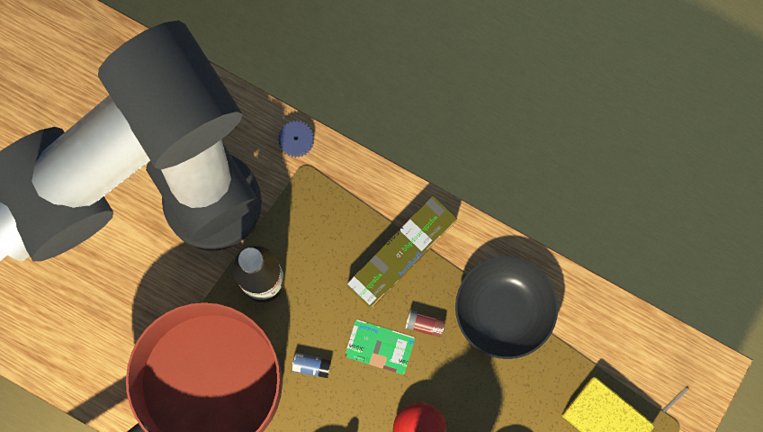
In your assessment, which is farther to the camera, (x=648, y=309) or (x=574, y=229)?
(x=574, y=229)

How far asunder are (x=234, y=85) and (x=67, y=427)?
94.5 centimetres

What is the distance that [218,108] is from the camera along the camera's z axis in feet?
5.011

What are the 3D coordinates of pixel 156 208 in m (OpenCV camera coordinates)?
(-0.316, -0.011, 2.161)

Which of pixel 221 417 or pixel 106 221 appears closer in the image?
pixel 106 221

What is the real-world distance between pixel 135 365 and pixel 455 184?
1.023 m

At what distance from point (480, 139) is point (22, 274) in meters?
1.068

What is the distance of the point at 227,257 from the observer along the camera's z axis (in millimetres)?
2151

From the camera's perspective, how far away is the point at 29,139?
5.524ft

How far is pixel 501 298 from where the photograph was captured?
2138 millimetres

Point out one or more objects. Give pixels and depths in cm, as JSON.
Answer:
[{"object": "card", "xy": [380, 346], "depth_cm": 212.9}, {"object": "bottle", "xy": [259, 274], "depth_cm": 195.5}]

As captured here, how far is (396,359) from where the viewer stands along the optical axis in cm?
212.7

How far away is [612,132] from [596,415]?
3.175ft

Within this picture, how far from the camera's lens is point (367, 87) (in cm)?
294.7

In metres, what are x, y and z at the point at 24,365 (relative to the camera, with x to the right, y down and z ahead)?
(-0.492, 0.206, 2.126)

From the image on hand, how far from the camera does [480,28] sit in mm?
2967

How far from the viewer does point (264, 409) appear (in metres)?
2.112

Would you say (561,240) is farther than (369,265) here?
Yes
